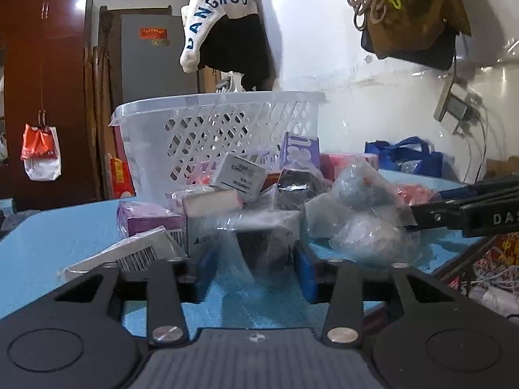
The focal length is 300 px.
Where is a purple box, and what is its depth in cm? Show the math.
Position in the image: (297, 149)
Endpoints: (281, 150), (319, 150)
Apparent span = 319 - 281 = 38 px
Actual span ≈ 4.2 cm
Distance from the camera = focal length * actual span / apparent span = 300 * 4.2 / 38 = 33.2 cm
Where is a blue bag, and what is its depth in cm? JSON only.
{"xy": [432, 163], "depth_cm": 68.8}
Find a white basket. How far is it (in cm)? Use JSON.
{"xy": [175, 139], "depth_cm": 30.5}
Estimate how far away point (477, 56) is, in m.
0.554
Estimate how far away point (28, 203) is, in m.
1.971
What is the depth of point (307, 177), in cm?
22.3
